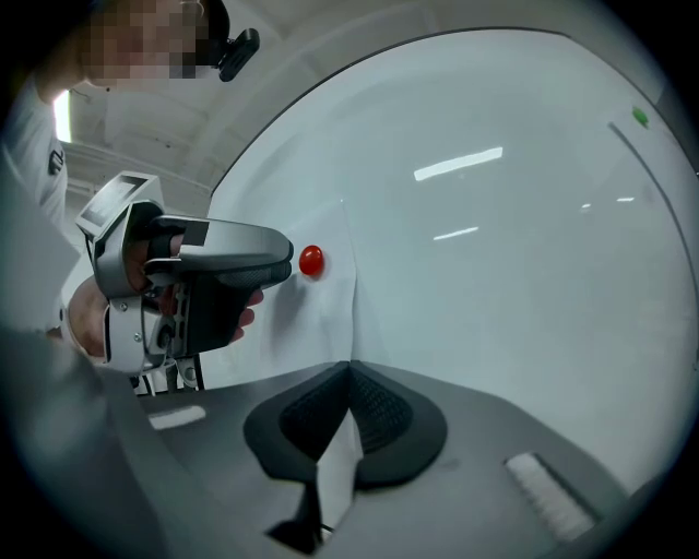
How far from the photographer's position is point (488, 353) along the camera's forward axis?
0.083m

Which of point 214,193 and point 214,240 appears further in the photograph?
point 214,193

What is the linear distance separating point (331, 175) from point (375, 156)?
5.3 centimetres

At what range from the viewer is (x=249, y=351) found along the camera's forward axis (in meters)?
0.213

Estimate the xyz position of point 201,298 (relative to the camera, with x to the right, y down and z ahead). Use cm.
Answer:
(-12.4, 1.8, 11.0)

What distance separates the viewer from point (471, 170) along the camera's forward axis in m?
0.097

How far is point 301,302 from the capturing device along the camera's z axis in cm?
16.6

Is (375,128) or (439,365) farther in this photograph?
(375,128)

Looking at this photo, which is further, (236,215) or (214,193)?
(214,193)

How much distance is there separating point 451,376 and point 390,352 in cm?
4.7

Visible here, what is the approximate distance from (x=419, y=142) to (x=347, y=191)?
0.274 feet

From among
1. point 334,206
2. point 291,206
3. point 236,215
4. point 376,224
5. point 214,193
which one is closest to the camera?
point 376,224

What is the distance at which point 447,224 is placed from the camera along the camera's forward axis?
10.5 cm

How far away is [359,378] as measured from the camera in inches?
3.52

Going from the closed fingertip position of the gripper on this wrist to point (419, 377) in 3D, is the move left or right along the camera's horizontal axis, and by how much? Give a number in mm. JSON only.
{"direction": "right", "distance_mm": 45}

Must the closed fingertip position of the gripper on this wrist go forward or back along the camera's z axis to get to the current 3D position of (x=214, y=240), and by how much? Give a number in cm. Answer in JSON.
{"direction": "back", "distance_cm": 1.9}

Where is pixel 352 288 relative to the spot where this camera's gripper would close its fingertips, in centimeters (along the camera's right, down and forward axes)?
(0.9, -4.3, 3.2)

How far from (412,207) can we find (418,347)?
0.105 metres

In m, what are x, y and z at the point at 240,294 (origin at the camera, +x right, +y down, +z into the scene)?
(-0.096, 0.015, 0.130)

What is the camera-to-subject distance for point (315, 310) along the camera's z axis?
0.156 m

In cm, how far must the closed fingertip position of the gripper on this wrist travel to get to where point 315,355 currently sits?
5.7

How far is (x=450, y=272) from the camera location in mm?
102

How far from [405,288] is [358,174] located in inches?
4.73

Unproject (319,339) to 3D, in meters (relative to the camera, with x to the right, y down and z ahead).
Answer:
(-0.029, 0.059, 0.150)

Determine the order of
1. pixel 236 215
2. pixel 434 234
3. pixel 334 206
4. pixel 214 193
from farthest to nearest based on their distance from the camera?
pixel 214 193 > pixel 236 215 > pixel 334 206 > pixel 434 234

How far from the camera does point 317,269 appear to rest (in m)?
0.153

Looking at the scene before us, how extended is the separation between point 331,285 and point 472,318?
11.4 centimetres
